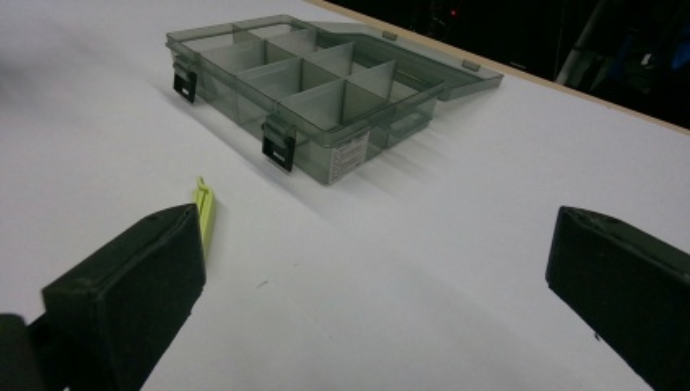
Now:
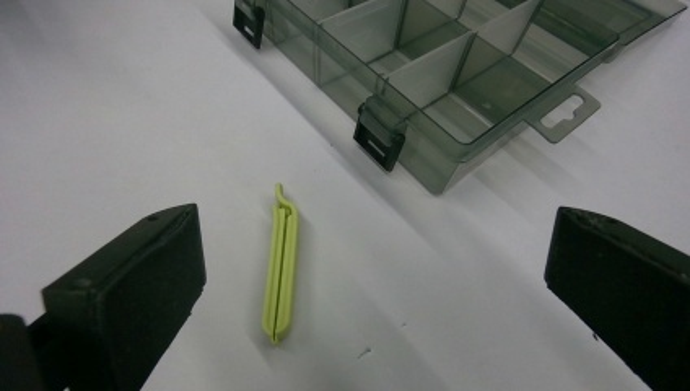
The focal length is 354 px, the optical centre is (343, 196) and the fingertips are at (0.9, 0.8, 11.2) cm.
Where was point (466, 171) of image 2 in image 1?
[347, 169]
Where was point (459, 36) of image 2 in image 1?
[333, 81]
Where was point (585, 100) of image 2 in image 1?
[422, 115]
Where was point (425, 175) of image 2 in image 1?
[317, 173]
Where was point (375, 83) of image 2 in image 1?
[271, 106]
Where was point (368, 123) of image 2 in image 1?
[269, 135]
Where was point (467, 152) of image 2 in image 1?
[335, 140]
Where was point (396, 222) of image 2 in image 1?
[293, 203]
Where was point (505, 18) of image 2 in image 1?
[367, 73]
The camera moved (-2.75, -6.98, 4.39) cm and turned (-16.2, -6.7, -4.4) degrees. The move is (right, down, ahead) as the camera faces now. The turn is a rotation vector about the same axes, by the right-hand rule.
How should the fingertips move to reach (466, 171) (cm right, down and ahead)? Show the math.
Match in image 1: (347, 169)
Lens distortion: small
Without the rotation = (347, 169) rotated by (16.2, 6.7, 4.4) degrees = (397, 65)
Disparity in y = 65 - 171 = -106 px
Pixels from centre = 65 - 196 = -131 px
Depth = (focal length · move down - pixels from centre · move ahead) / disparity = (354 · (-6.98) - (-131) · 4.39) / (-106) = (-2470.92 - (-575.09)) / (-106) = -1895.83 / (-106) = 17.9 cm
Right of the camera = (x - centre x) · depth / focal length = (466 - 343) · 17.9 / 354 = 6.2 cm
Down from the camera = (y - centre y) · depth / focal length = (171 - 196) · 17.9 / 354 = -1.3 cm
Offset = (right, down, depth) - fingertips = (6.2, -1.3, 17.9) - (0.9, 0.8, 11.2) = (5.3, -2.1, 6.7) cm
Would closing now pinch that exact spot? no
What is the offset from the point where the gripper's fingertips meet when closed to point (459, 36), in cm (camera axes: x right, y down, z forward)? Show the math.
Match in image 1: (333, 81)
Lens distortion: small
Without the rotation = (333, 81) rotated by (16.2, 6.7, 4.4) degrees = (391, -44)
Disparity in y = -44 - 36 = -80 px
Pixels from centre = -44 - 196 = -240 px
Depth = (focal length · move down - pixels from centre · move ahead) / disparity = (354 · (-6.98) - (-240) · 4.39) / (-80) = (-2470.92 - (-1053.6)) / (-80) = -1417.32 / (-80) = 17.7 cm
Right of the camera = (x - centre x) · depth / focal length = (459 - 343) · 17.7 / 354 = 5.8 cm
Down from the camera = (y - centre y) · depth / focal length = (36 - 196) · 17.7 / 354 = -8.0 cm
Offset = (right, down, depth) - fingertips = (5.8, -8.0, 17.7) - (0.9, 0.8, 11.2) = (4.9, -8.8, 6.5) cm
Would closing now pinch that exact spot? no
